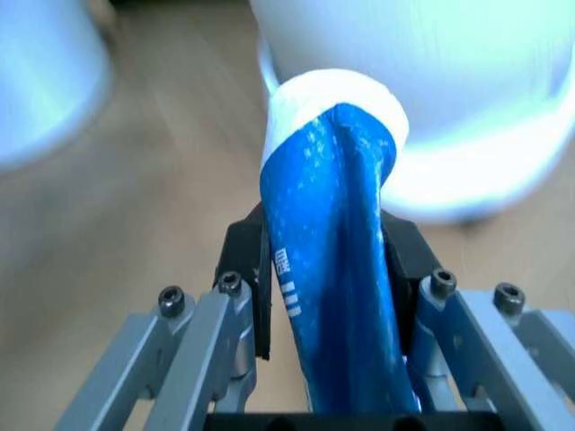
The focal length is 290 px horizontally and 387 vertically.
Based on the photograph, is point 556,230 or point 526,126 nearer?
point 526,126

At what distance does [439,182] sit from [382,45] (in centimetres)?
13.1

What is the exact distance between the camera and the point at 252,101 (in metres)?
0.562

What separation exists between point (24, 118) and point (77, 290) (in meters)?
0.293

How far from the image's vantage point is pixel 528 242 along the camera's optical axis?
359 mm

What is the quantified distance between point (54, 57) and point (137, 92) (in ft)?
0.487

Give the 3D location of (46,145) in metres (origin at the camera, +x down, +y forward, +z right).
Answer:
(-0.106, 0.557, -0.467)

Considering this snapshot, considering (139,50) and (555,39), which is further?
(139,50)

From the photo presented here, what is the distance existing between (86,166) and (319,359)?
1.946 ft

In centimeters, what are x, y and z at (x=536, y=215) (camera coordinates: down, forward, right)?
(-0.2, 37.4, 32.7)

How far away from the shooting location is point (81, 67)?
0.567 metres

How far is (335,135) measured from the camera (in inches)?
4.38

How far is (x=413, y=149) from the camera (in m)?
0.292

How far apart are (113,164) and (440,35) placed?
542mm

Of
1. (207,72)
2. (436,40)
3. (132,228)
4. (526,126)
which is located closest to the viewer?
(436,40)

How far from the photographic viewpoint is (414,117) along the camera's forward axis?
0.259 metres

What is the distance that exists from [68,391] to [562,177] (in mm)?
680

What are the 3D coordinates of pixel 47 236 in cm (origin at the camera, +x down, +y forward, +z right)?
(2.2, 47.2, -39.4)

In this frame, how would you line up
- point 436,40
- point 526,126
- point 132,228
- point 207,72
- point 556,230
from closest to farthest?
point 436,40 < point 526,126 < point 556,230 < point 132,228 < point 207,72

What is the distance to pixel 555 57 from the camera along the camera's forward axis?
8.67 inches

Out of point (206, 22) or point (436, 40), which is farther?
point (206, 22)

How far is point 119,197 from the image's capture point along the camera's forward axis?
1.606ft

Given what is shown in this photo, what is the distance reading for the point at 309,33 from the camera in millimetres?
254
